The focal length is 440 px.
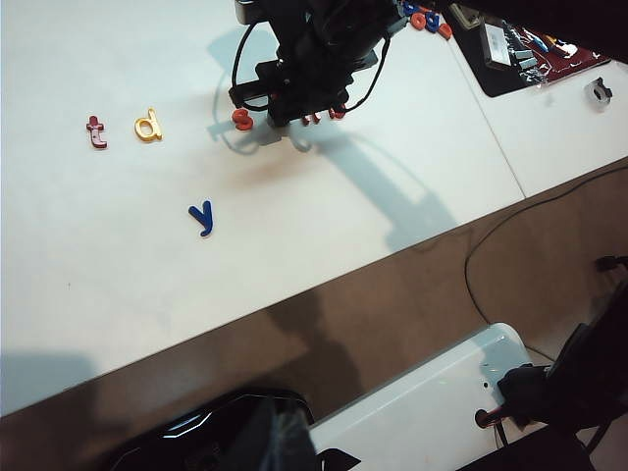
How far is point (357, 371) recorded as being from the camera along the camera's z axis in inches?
49.49

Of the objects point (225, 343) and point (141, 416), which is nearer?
point (141, 416)

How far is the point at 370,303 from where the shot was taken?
1.334 meters

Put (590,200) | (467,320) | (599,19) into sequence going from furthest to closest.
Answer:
(590,200) > (467,320) > (599,19)

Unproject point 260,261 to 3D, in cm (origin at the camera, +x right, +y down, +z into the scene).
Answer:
(-6.3, 2.5, 45.5)

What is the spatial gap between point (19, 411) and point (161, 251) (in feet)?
0.544

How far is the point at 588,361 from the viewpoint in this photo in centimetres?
39.6

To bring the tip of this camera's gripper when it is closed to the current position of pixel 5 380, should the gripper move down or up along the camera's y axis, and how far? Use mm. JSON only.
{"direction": "down", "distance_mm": 74}

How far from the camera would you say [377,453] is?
1.475 feet

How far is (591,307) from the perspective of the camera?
1.687 meters

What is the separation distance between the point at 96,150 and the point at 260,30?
0.246 m

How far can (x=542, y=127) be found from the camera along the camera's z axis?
694 millimetres

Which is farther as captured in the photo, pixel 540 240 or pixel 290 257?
pixel 540 240

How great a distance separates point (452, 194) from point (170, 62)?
374 millimetres

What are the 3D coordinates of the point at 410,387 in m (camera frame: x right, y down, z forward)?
(0.097, 0.165, 0.490)

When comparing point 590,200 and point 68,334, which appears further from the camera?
point 590,200

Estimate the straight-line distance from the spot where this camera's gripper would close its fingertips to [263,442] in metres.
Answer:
0.013

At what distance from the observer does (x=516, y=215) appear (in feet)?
5.494

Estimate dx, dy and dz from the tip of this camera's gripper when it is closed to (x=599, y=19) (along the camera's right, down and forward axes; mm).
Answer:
(153, -151, 137)

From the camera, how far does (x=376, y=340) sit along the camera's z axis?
130.7 centimetres

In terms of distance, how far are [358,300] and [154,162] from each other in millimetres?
958

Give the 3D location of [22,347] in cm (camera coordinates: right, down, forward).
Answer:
(-24.1, 8.9, 35.9)

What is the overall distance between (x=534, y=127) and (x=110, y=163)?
59.6 cm

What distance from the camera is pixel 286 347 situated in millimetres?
1199

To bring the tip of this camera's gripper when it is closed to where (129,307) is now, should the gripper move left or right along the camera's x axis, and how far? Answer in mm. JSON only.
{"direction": "left", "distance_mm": 162}

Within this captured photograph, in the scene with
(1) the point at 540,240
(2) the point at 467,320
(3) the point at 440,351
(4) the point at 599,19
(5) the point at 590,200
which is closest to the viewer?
(4) the point at 599,19

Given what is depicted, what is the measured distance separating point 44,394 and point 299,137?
0.350 meters
